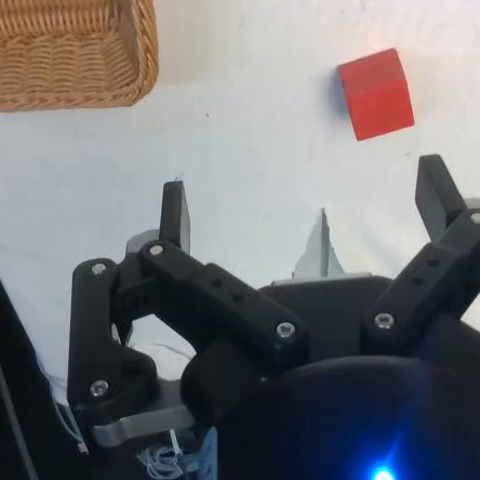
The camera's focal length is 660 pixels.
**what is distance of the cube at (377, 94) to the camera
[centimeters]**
53.6 cm

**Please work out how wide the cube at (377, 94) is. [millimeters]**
51 mm

